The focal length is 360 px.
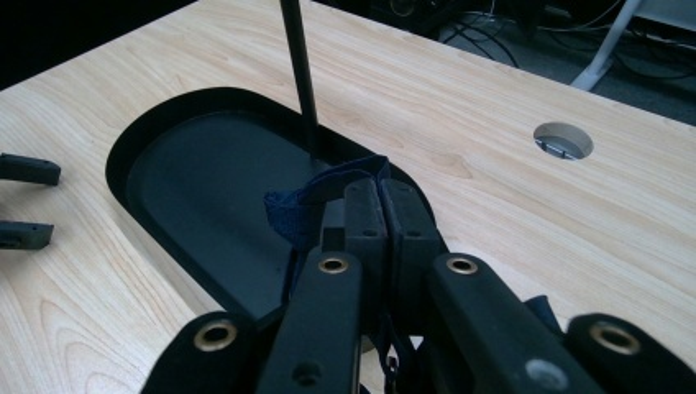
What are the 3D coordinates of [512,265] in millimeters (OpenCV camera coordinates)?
(115, 48, 248)

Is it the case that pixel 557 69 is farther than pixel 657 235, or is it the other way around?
pixel 557 69

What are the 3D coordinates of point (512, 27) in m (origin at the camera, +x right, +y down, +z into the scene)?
(0.769, -0.788, 1.646)

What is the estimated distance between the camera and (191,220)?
286mm

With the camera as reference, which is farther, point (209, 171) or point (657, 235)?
point (209, 171)

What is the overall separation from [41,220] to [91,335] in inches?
5.14

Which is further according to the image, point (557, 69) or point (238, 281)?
point (557, 69)

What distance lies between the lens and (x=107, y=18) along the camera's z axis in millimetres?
657

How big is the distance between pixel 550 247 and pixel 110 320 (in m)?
0.31

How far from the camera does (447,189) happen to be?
293mm

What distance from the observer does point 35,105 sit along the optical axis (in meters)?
0.40

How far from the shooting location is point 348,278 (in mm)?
69

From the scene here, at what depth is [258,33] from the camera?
1.561 feet

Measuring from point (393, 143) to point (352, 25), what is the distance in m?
0.23

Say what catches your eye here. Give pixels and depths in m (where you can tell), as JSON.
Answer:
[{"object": "dark blue strap", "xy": [307, 201]}, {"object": "thin black pole", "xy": [296, 74], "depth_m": 0.251}]

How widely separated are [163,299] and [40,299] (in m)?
0.09

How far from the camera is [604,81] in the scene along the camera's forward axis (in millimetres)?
1379

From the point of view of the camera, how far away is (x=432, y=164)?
0.31 metres
